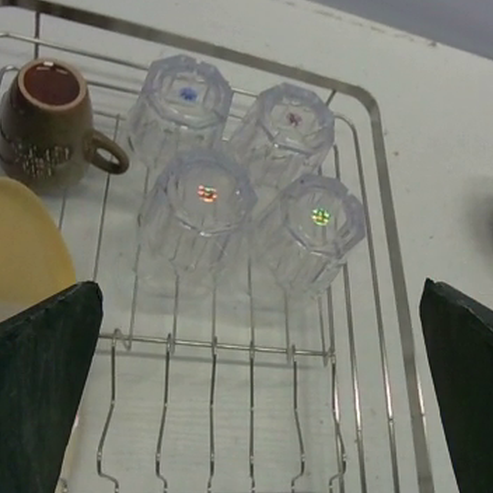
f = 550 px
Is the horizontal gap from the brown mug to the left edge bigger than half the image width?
No.
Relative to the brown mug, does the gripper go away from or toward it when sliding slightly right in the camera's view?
Away from.
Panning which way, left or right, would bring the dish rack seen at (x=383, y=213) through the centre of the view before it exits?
Right.
